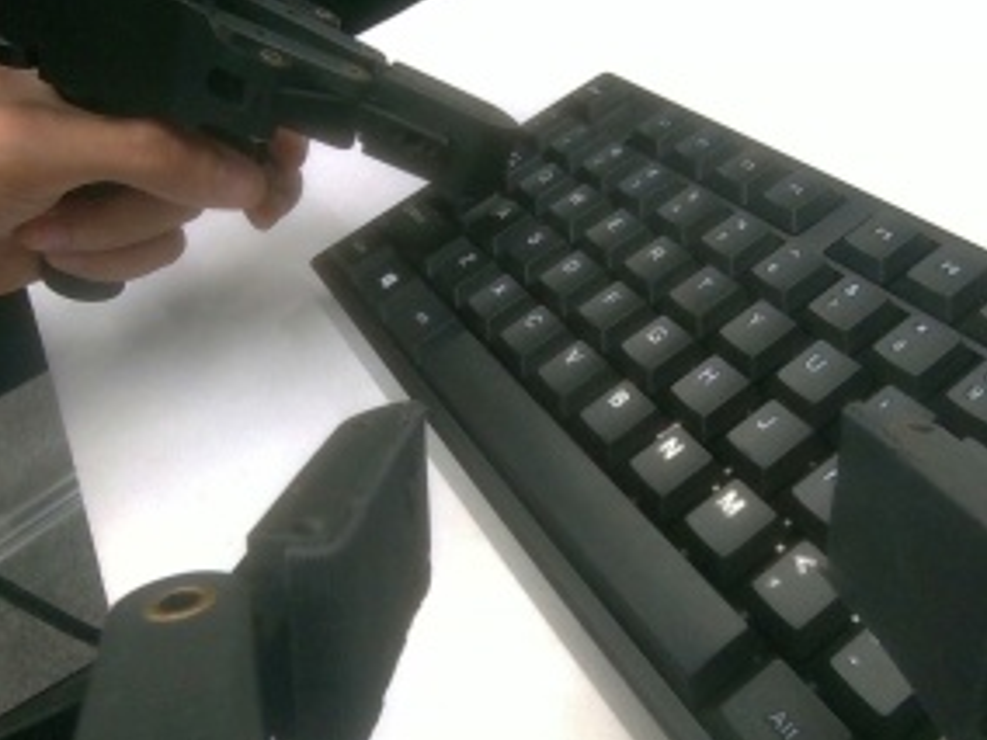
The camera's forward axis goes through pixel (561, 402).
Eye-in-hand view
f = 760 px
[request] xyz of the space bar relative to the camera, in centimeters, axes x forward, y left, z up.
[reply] 14.0, -2.2, -4.1
